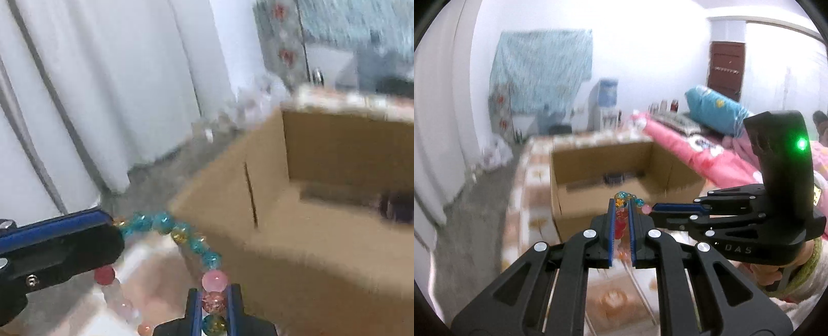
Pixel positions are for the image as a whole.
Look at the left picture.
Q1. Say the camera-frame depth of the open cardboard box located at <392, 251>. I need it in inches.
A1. 10.6 inches

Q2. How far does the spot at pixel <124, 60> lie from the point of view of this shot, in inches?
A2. 57.4 inches

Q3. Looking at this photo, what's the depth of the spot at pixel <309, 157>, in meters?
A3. 0.389 meters

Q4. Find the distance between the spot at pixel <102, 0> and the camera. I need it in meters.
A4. 1.285 meters

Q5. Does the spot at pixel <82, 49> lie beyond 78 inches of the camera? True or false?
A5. false

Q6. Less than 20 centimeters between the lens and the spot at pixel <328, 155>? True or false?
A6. false

